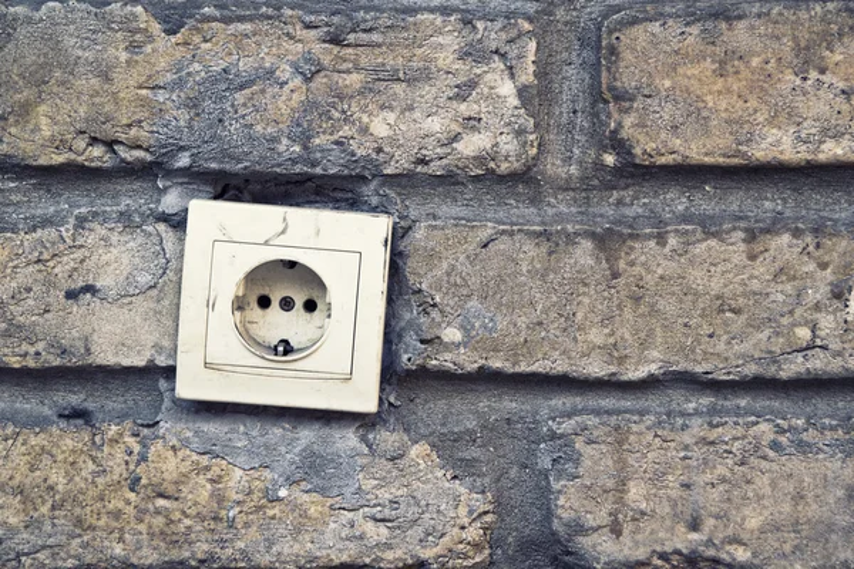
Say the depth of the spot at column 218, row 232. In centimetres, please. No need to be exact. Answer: 50
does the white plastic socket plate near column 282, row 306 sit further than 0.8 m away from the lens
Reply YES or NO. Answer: NO
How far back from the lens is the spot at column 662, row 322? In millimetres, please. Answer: 512
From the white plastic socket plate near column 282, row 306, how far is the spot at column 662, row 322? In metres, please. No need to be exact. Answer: 0.16
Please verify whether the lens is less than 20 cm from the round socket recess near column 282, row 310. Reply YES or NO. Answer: NO
